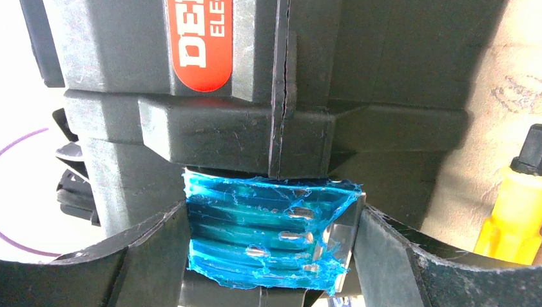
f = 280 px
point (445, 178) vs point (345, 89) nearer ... Point (345, 89)
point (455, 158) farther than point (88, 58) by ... 4.9 centimeters
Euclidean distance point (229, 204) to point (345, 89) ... 7.2 centimeters
